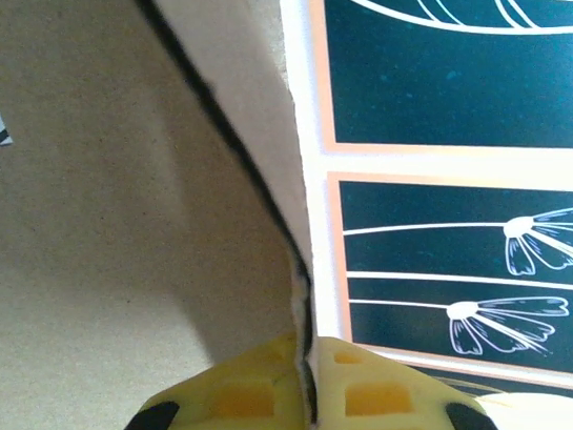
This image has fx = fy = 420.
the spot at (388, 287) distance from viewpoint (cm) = 48.7
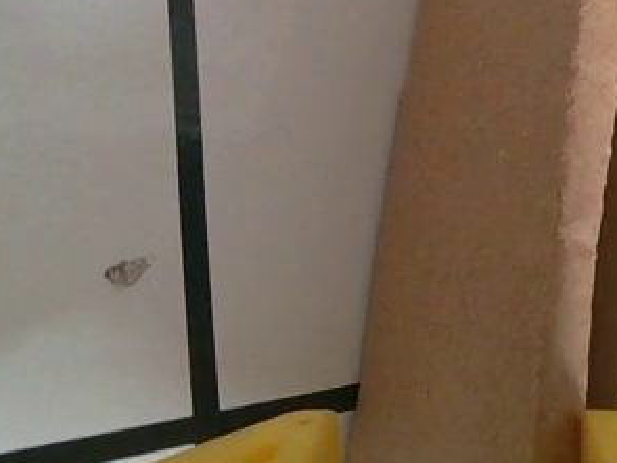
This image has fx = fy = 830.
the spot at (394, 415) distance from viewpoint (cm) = 12.0
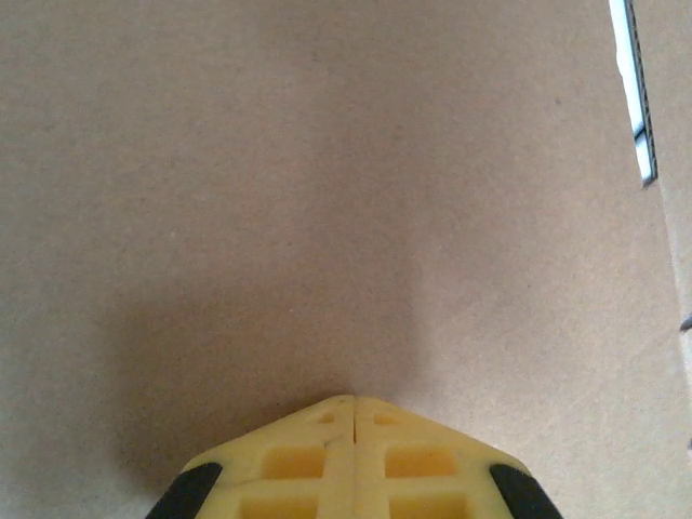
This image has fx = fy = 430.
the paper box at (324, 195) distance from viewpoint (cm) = 8.5
